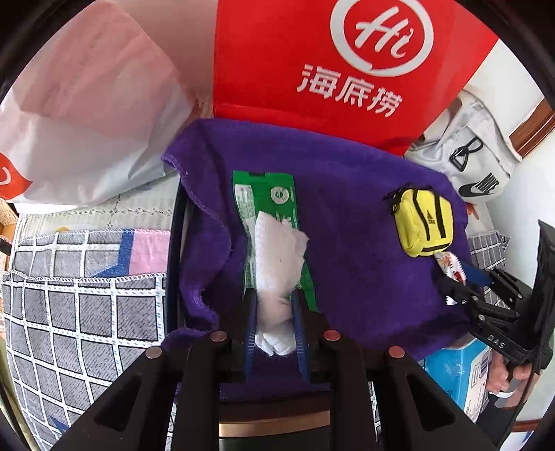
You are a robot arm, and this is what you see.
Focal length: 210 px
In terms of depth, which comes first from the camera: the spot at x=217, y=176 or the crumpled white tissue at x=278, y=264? The crumpled white tissue at x=278, y=264
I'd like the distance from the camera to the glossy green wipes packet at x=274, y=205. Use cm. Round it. ~17 centimeters
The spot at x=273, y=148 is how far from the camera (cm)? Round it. ~18 centimeters
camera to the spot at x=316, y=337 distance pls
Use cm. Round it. ~8 centimeters
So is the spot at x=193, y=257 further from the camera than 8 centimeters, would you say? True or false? True
